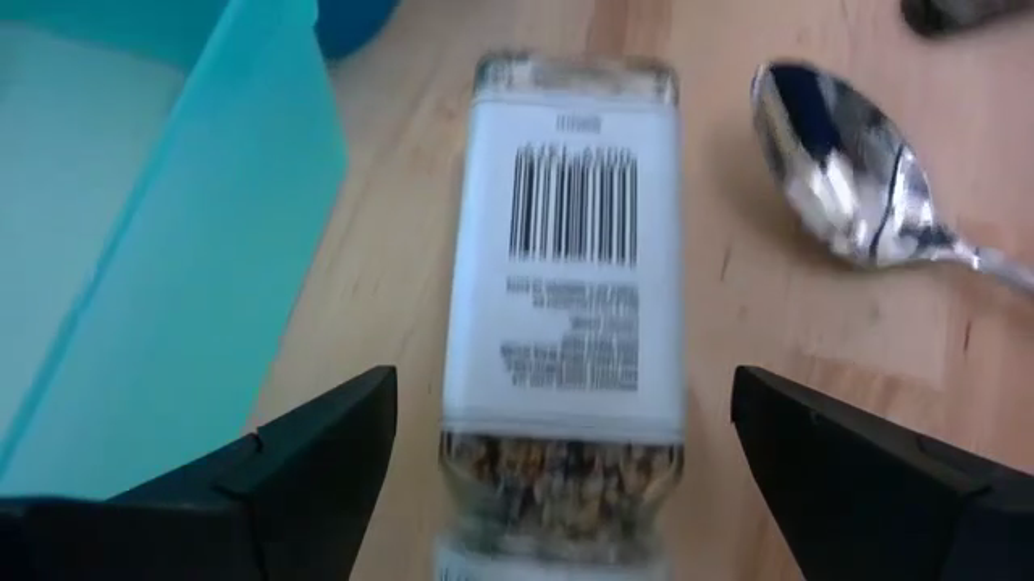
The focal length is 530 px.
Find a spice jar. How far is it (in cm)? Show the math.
Pixel: (563, 276)
Edge pixels: (449, 314), (681, 324)
Size in the image = sqrt((681 - 449)^2 + (324 - 314)^2) = 232 px
Physical size ≈ 4.0 cm
Depth = focal length * physical size / size in the image = 530 * 4.0 / 232 = 9.1 cm
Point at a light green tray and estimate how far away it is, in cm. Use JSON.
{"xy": [146, 276], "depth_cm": 7.6}
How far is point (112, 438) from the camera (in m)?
0.079
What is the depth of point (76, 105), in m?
0.144
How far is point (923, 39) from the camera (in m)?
0.152
